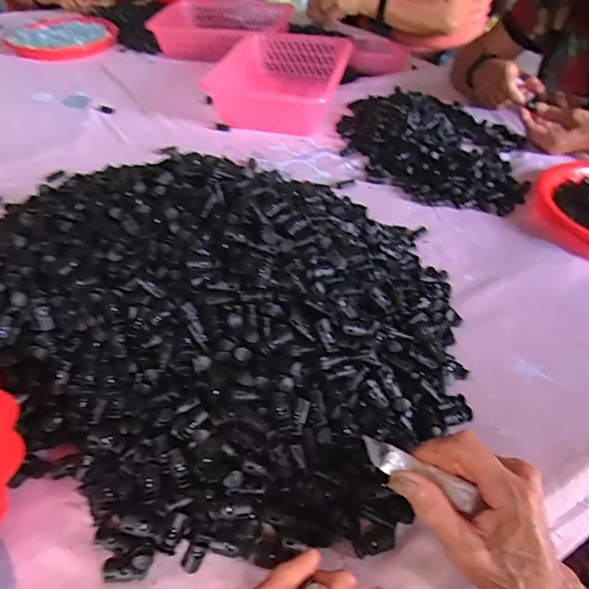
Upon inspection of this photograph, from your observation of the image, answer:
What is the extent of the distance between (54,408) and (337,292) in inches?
9.54

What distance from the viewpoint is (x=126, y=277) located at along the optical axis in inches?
16.41

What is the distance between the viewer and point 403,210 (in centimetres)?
66.1

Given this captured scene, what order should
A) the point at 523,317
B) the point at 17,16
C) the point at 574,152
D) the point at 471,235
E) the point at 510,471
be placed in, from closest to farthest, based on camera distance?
the point at 510,471, the point at 523,317, the point at 471,235, the point at 574,152, the point at 17,16

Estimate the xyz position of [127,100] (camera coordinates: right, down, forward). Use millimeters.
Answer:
(-322, -373, 932)

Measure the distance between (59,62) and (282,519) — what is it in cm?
113.5

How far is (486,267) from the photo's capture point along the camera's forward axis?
0.559 m

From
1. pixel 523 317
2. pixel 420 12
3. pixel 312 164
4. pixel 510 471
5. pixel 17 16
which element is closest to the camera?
pixel 510 471

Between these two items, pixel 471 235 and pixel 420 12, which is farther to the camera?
pixel 420 12

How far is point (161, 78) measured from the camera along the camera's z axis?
1.021m

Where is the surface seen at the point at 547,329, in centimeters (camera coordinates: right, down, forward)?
(25.0, 3.4, 48.0)

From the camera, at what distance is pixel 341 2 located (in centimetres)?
137.8

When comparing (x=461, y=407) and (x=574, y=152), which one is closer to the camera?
(x=461, y=407)

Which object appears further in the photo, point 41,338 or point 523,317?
point 523,317

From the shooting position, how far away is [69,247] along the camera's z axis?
1.443 ft

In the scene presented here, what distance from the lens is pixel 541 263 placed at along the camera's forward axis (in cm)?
56.2

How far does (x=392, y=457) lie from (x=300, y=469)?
2.66 inches

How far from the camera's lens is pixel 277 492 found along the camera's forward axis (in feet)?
1.107

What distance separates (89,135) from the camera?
80.4 centimetres

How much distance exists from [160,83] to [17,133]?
1.051ft

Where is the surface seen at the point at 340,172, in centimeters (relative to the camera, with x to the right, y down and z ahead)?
(6.9, -18.3, 72.8)

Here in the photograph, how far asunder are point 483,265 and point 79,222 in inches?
17.20

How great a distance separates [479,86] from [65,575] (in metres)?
0.918
